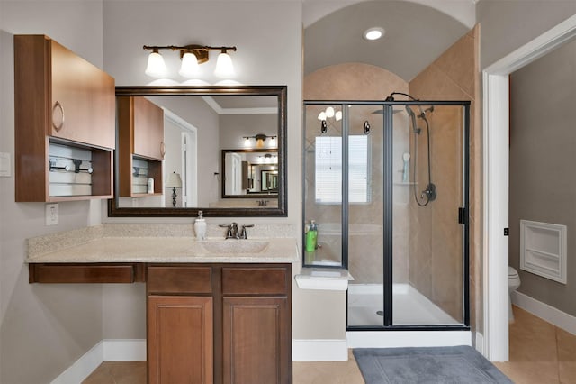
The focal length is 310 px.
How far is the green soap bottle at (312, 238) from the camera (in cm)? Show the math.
Opposite edges: (311, 219), (311, 252)
True size ≈ 25.5 cm
Size in the image = 252 − 219 = 33 px
Distance from the camera = focal length × true size / size in the image = 310 × 25.5 / 33 = 239.5 cm
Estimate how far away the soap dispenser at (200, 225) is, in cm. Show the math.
Opposite edges: (200, 210), (200, 240)
True size ≈ 20.8 cm
Size in the image = 240 − 210 = 30 px
Distance from the camera = focal length × true size / size in the image = 310 × 20.8 / 30 = 214.9 cm
